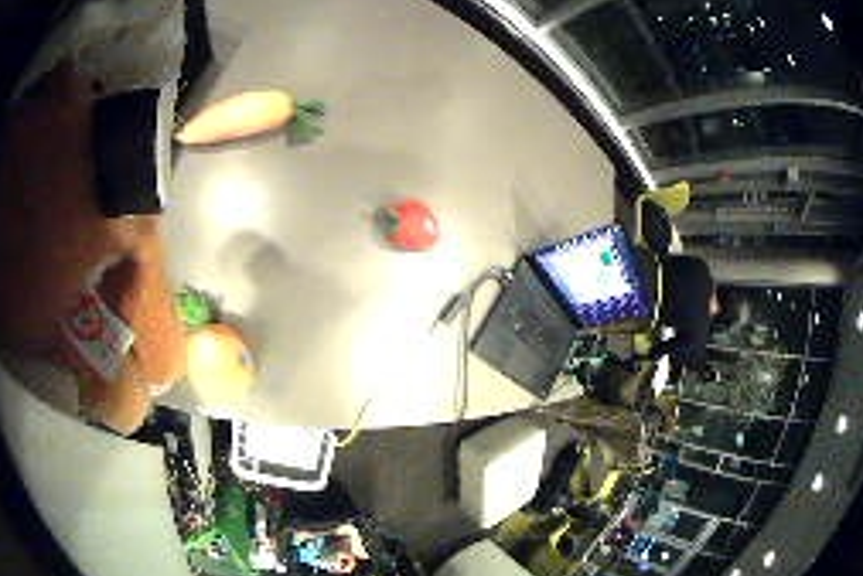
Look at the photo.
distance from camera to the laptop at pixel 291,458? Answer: 31.1 inches
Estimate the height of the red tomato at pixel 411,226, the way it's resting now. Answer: 2.7 inches
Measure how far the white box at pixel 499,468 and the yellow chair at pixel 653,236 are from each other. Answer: 75.8 inches
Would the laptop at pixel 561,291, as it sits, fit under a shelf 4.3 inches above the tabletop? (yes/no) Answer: No
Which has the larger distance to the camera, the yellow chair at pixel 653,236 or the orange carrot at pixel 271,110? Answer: The yellow chair
